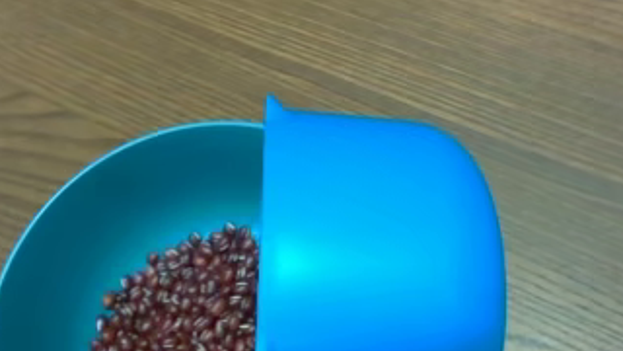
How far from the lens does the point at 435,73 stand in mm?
384

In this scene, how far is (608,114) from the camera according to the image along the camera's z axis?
1.187 ft

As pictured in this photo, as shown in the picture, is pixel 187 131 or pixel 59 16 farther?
pixel 59 16

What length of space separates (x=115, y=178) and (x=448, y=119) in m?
0.194

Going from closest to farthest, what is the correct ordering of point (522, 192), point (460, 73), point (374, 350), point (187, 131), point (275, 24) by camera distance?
point (374, 350), point (187, 131), point (522, 192), point (460, 73), point (275, 24)

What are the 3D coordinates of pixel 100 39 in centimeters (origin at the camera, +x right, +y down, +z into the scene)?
(-14.0, -8.9, 42.1)

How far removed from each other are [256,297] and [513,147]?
0.173m

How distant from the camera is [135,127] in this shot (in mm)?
387

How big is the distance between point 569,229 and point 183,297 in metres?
0.201

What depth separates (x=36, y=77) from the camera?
1.351 feet

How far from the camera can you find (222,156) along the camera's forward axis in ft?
0.892

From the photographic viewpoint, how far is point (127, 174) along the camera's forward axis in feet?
0.875

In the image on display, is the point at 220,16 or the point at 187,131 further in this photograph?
the point at 220,16

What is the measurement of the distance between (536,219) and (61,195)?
236 mm

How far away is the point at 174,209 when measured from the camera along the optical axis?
0.292 meters

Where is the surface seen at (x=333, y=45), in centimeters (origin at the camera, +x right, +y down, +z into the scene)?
(1.3, -7.9, 40.1)

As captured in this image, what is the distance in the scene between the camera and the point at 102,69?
410 mm

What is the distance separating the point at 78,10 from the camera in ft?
1.425

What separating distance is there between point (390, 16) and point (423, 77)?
0.162ft

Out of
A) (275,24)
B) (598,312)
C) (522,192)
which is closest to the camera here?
(598,312)

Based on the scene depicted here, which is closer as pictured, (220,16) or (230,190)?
(230,190)

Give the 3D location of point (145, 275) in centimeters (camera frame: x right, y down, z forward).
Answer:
(-7.9, 4.7, 29.2)

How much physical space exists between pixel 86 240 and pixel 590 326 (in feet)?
0.796
